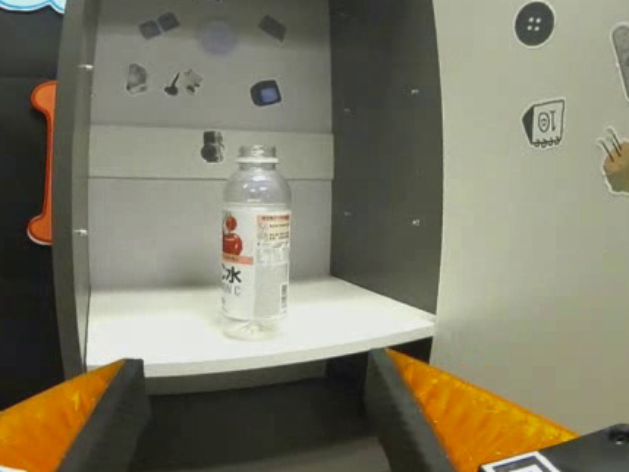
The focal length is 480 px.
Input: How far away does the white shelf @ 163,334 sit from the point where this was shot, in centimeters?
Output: about 42.7 centimeters
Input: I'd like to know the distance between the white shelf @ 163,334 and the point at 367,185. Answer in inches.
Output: about 13.1 inches
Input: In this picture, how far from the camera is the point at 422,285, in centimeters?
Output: about 50.7 centimeters
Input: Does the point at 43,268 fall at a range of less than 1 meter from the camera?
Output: yes
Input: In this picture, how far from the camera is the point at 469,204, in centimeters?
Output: about 42.0 centimeters
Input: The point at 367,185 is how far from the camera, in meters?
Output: about 0.607 meters
